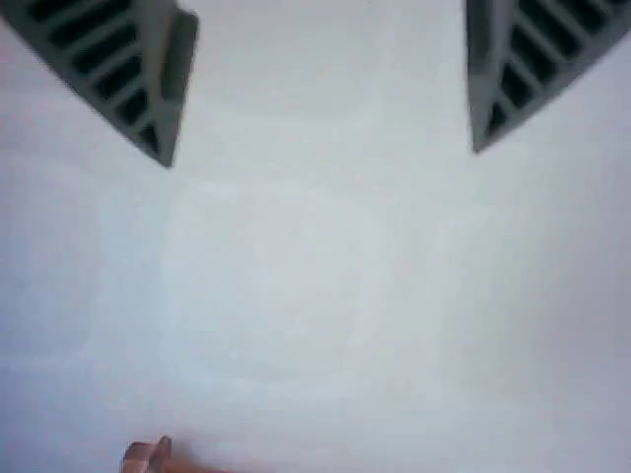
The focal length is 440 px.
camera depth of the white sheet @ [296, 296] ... 223 mm
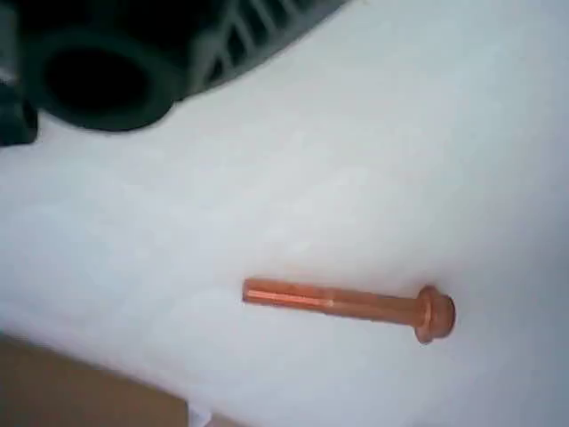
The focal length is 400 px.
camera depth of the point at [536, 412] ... 176 mm
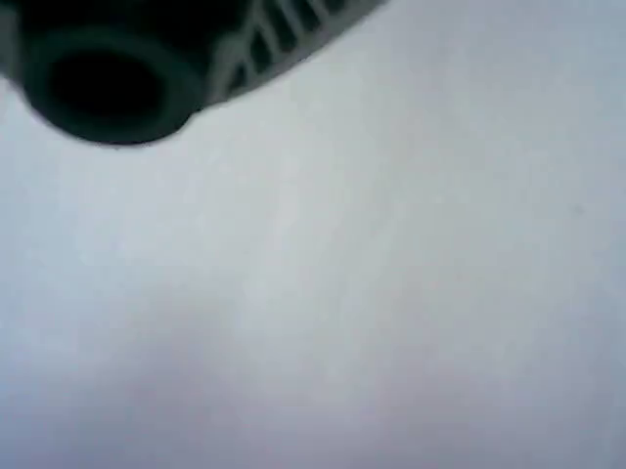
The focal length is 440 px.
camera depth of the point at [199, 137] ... 178 mm
